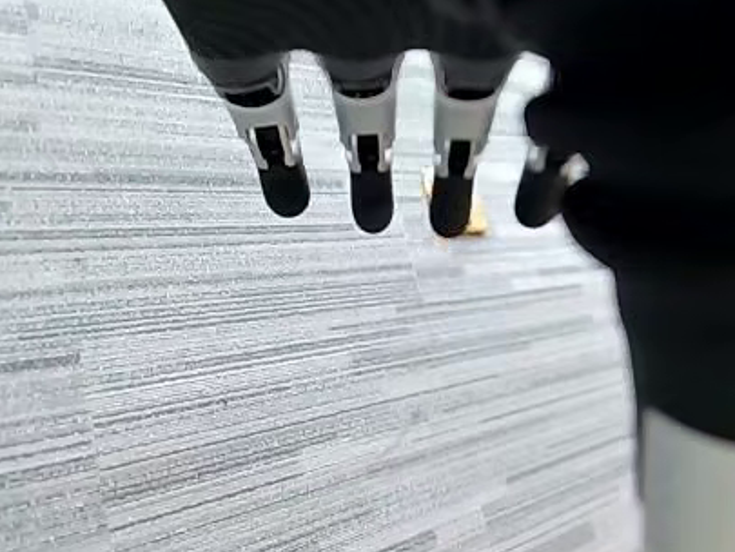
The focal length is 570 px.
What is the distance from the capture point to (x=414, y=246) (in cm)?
80.9

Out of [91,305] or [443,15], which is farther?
[91,305]

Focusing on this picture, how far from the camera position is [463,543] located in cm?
71.0

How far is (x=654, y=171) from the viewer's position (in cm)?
4.5

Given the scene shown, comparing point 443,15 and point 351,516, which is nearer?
point 443,15

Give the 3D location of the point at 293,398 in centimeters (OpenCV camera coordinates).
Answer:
(-8.4, 14.2, 66.9)

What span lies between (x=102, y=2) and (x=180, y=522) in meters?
0.564

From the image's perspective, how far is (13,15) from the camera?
2.173ft

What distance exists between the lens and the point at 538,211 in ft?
0.444

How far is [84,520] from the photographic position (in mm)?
556

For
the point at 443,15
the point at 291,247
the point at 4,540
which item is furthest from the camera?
the point at 291,247

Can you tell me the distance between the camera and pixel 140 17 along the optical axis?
0.719 meters

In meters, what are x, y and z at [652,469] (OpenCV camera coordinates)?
(0.031, 0.021, 0.057)

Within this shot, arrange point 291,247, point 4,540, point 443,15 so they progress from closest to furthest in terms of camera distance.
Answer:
point 443,15, point 4,540, point 291,247

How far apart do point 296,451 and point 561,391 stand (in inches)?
17.19

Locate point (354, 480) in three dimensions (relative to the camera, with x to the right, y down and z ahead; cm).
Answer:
(-1.5, 24.3, 67.3)

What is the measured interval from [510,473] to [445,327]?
0.228 m

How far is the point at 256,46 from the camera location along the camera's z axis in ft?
0.253

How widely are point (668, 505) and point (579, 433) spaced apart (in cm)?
88.0

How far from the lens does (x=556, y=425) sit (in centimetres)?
83.3

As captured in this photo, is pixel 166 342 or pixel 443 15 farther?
pixel 166 342

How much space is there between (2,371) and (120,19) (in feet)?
1.314

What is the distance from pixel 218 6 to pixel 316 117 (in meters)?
0.749
